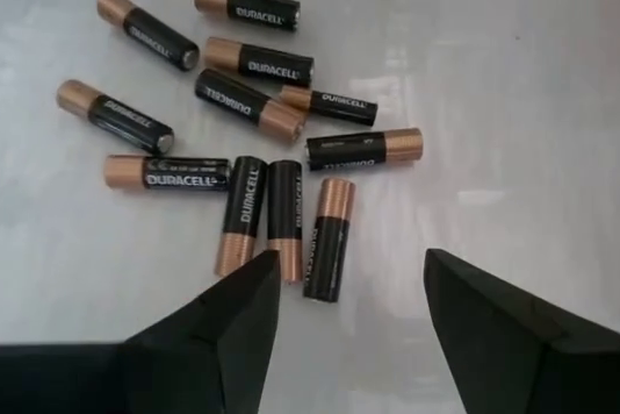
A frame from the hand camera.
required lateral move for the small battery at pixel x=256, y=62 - left
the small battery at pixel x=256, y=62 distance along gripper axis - 0.08 metres
